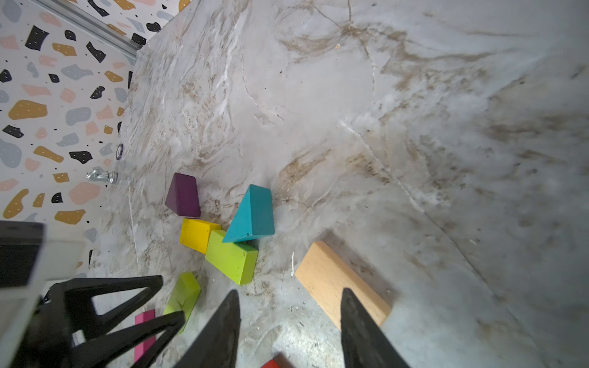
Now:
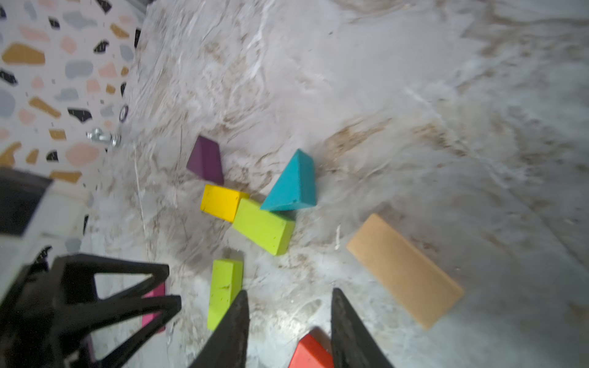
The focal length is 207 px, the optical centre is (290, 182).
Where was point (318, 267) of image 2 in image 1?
[278, 294]
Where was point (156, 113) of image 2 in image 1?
[145, 150]
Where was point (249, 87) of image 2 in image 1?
[219, 124]
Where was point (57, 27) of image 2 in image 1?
[57, 81]
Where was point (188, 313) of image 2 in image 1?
[174, 344]
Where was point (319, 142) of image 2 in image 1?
[275, 173]
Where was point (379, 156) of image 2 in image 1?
[322, 185]
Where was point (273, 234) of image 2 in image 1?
[236, 265]
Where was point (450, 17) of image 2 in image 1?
[371, 55]
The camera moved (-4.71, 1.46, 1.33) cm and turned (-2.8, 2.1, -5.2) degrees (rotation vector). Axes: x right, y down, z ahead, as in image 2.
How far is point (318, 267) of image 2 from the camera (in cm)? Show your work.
In image 1: (278, 294)
Lens distortion: small, but non-square pixels can throw off triangulation
Depth ≈ 16.6 cm
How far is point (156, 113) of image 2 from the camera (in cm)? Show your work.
In image 1: (145, 150)
Lens distortion: small
With the camera's turn undone = (145, 150) rotated by (2.8, -2.1, 5.2) degrees = (136, 125)
Shift in x = 136 - 156 = -20 px
Pixels from centre = 136 - 290 = -154 px
Depth = (focal length × move right - pixels from centre × move ahead) / shift = (207 × (-4.71) - (-154) × 1.33) / (-20) = (-974.97 - (-204.82)) / (-20) = -770.15 / (-20) = 38.5 cm
